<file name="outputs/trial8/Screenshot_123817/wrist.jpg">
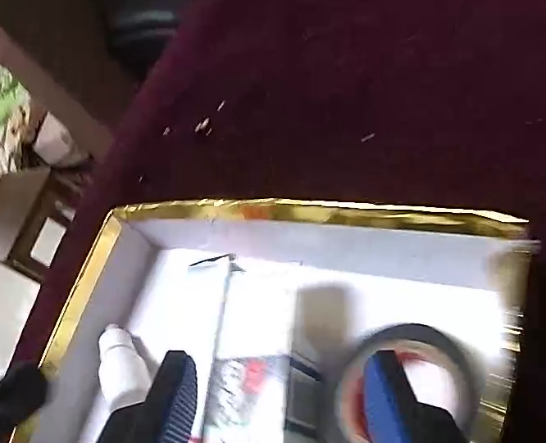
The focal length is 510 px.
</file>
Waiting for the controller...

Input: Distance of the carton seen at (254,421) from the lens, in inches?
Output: 6.8 inches
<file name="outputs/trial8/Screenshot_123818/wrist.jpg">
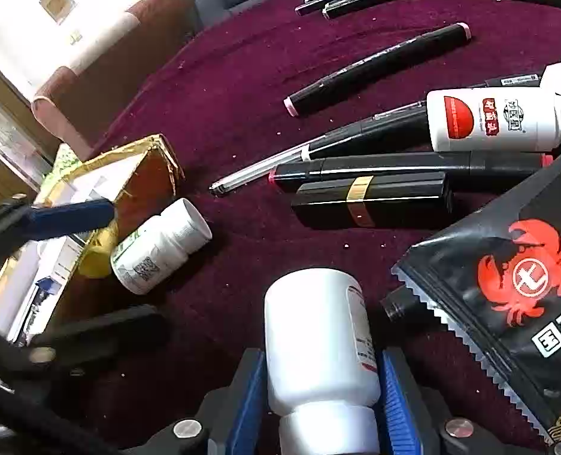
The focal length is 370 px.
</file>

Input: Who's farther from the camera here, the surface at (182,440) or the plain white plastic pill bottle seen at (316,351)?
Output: The plain white plastic pill bottle seen at (316,351)
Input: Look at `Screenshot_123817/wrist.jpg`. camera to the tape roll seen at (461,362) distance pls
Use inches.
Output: 6.5 inches
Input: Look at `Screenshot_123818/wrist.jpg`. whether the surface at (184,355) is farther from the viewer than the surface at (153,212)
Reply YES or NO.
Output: NO
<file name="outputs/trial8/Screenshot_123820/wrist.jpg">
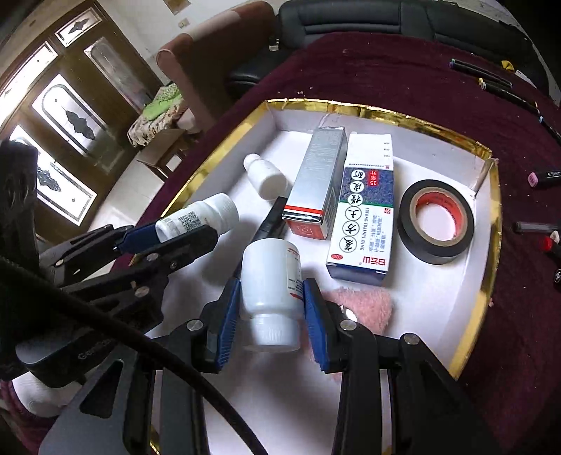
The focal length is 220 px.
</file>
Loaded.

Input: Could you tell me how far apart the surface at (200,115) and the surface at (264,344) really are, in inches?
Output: 53.0 inches
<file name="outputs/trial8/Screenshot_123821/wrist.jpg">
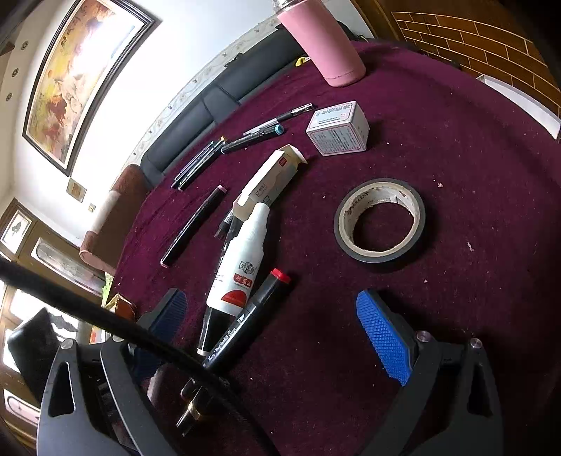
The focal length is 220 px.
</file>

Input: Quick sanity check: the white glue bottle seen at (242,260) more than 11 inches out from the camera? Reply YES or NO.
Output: NO
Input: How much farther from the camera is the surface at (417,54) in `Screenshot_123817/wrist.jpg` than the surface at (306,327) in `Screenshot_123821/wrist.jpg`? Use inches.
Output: 5.8 inches
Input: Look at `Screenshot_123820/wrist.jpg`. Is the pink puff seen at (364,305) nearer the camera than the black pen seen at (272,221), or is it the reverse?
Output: The pink puff
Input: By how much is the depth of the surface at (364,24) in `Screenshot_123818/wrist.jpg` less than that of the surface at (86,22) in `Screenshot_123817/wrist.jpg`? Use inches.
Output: 34.4 inches
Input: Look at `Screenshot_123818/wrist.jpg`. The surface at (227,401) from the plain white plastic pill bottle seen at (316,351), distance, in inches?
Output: 1.2 inches
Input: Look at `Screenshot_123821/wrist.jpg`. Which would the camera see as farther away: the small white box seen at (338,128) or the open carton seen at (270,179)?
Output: The open carton
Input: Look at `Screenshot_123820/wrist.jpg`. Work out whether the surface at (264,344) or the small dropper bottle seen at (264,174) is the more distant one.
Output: The small dropper bottle seen at (264,174)
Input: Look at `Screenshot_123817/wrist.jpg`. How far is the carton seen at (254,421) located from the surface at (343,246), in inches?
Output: 3.1 inches
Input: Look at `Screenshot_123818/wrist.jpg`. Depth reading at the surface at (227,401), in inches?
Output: 3.4 inches
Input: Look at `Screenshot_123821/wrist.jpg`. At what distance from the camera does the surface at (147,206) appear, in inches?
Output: 24.5 inches
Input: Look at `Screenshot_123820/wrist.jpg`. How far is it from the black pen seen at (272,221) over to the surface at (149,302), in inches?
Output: 4.1 inches
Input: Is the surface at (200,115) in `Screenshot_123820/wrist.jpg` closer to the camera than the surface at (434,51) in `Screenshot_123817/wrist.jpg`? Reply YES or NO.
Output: NO
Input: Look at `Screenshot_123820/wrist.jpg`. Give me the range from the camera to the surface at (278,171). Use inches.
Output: 6.4 inches
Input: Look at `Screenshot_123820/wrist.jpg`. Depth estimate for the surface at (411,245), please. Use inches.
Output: 4.5 inches
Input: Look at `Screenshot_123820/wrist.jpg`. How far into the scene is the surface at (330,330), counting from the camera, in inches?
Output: 3.0 inches
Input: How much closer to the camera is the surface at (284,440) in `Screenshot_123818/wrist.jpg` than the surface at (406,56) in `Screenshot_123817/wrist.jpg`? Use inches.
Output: 7.3 inches
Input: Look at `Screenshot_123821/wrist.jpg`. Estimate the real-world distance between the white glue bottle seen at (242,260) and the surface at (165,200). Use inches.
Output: 16.6 inches
